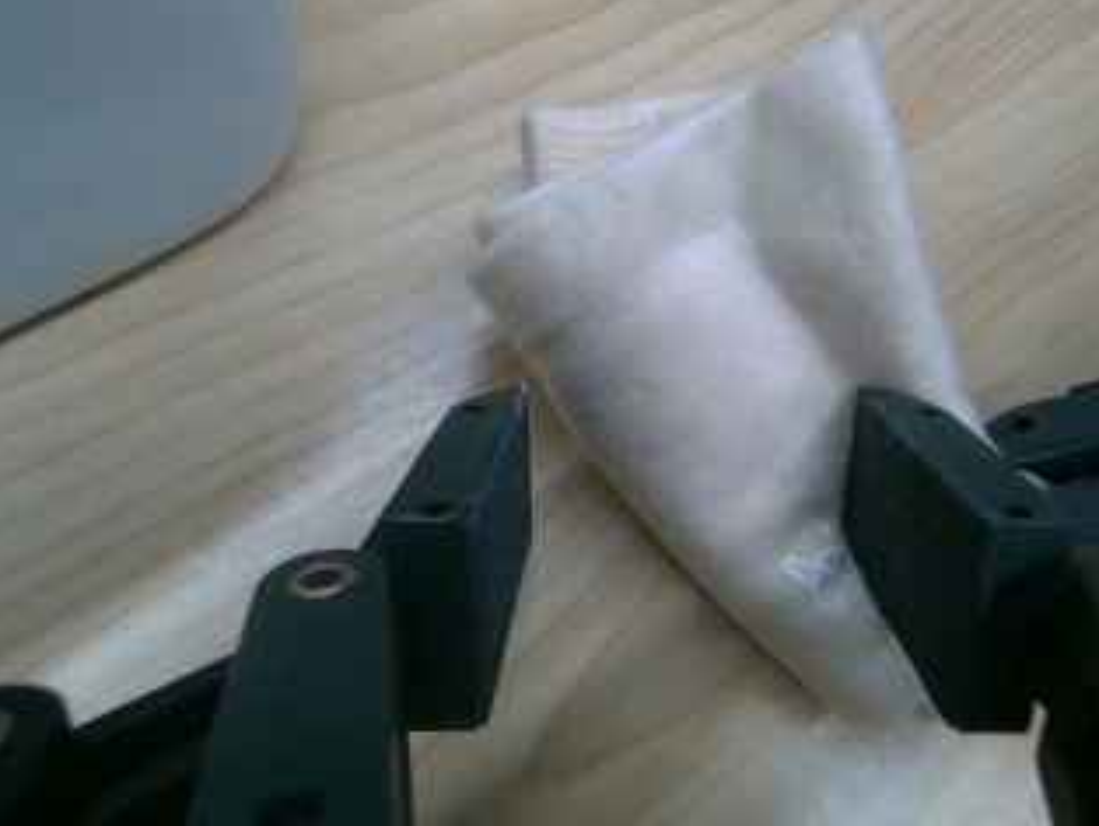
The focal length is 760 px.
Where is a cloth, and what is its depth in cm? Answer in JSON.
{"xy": [705, 281], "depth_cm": 8.8}
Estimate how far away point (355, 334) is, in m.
0.121
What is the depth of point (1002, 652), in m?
0.065
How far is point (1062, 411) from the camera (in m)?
0.109
